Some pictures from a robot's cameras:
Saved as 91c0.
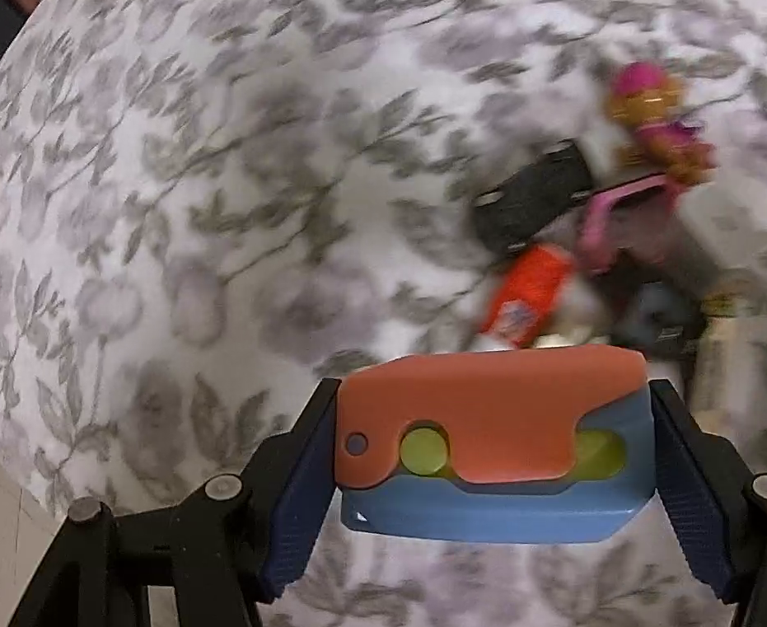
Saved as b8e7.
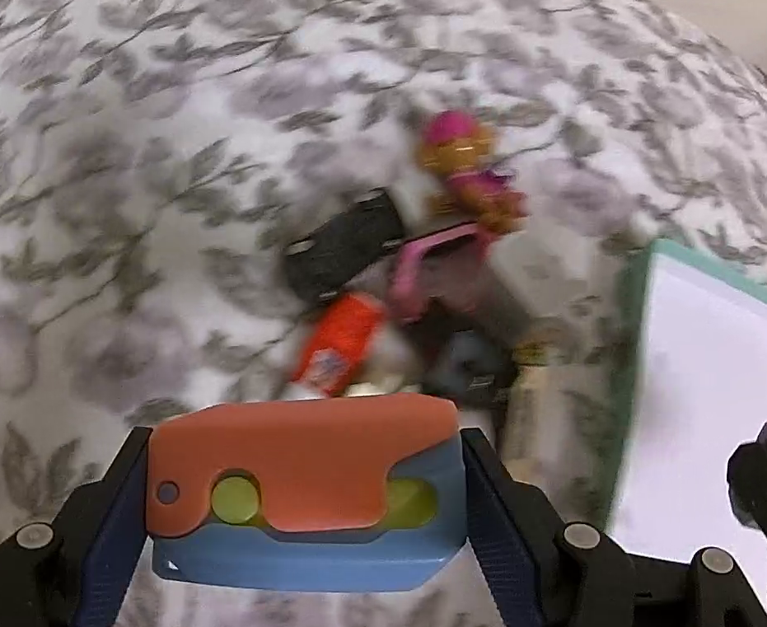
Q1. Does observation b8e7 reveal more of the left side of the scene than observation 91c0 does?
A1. no

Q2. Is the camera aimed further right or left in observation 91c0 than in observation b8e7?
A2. left

